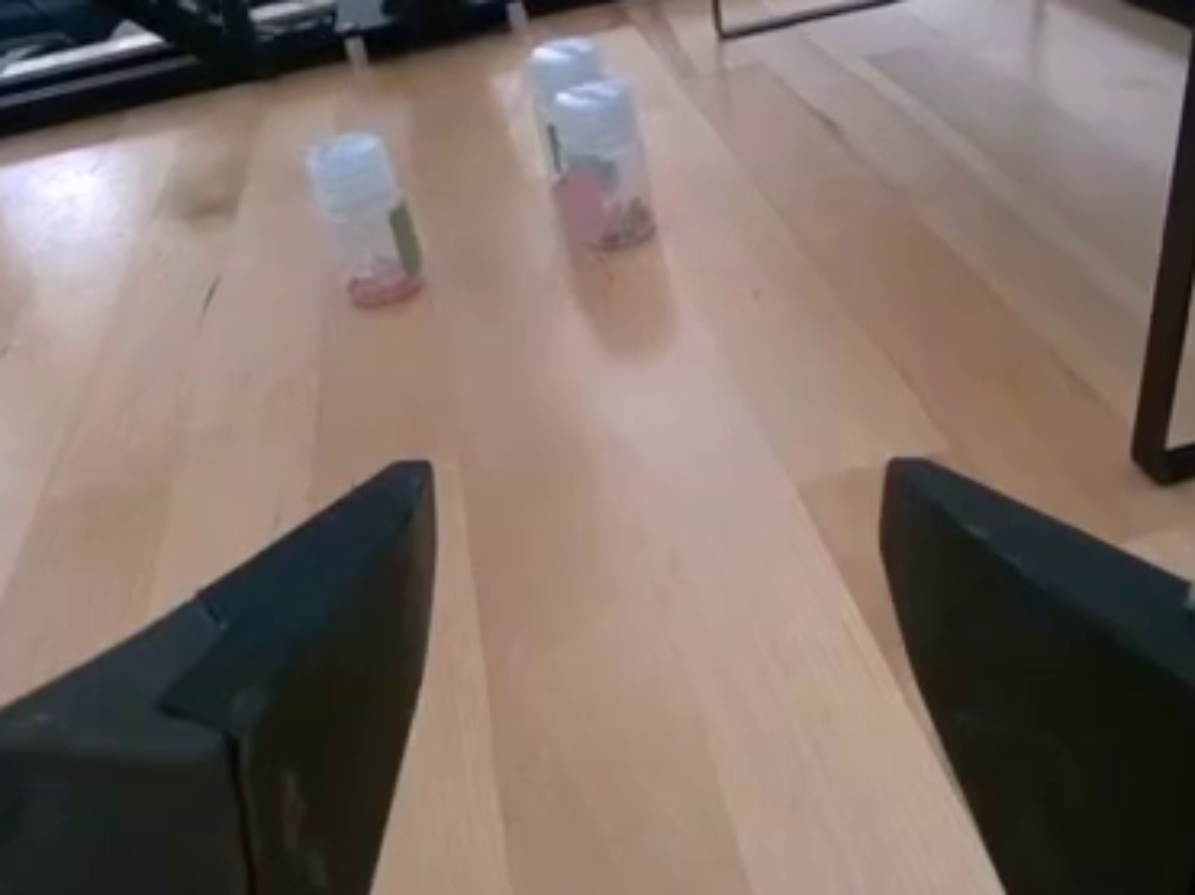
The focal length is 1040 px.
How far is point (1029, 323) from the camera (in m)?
0.340
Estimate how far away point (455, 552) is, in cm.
29.5
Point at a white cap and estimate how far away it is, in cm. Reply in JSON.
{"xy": [594, 107], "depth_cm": 39.8}
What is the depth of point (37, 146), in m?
0.662
